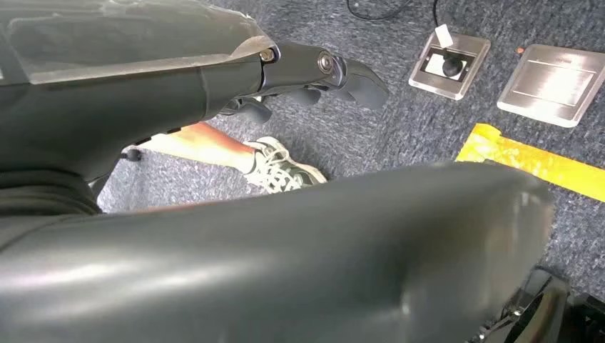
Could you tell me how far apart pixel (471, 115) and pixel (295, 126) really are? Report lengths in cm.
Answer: Estimated: 36.1 cm.
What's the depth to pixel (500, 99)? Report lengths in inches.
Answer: That's 19.2 in.
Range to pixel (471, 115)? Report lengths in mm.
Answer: It's 511 mm away.
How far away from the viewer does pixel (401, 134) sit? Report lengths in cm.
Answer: I'd say 57.3 cm.
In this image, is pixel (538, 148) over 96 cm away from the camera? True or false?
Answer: False
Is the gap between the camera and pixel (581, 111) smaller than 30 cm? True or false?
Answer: False
